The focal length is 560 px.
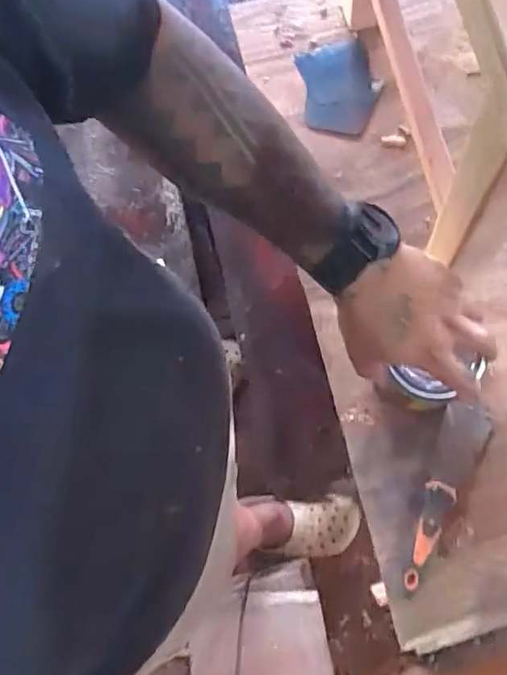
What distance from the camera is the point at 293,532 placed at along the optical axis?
1.32m

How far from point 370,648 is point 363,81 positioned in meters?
1.15

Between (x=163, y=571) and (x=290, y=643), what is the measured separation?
2.641 ft

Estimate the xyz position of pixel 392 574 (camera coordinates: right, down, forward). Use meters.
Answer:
(0.146, 0.228, 0.615)

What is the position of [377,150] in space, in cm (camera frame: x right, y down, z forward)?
(16.5, -24.8, 69.4)

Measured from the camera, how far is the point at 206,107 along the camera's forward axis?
0.37 m

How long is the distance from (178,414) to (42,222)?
0.616 feet

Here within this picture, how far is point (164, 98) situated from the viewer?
1.186 feet

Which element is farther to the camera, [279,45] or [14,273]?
[279,45]

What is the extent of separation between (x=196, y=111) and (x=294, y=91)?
406 millimetres

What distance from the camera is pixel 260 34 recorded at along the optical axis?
2.462 feet

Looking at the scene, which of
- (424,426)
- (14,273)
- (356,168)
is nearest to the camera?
(14,273)

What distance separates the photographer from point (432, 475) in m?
0.63

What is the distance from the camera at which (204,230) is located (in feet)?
4.24

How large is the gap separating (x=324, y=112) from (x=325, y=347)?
31.7 centimetres

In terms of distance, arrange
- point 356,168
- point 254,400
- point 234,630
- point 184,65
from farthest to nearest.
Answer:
point 254,400 > point 234,630 > point 356,168 > point 184,65

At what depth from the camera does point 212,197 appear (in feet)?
1.40

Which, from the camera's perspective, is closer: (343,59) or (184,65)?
(184,65)

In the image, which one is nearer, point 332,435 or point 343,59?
point 343,59

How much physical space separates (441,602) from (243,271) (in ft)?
2.63

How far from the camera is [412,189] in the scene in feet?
2.26

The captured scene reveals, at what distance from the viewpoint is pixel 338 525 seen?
1298 mm

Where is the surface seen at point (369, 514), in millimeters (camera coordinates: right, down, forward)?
(128, 178, 636)
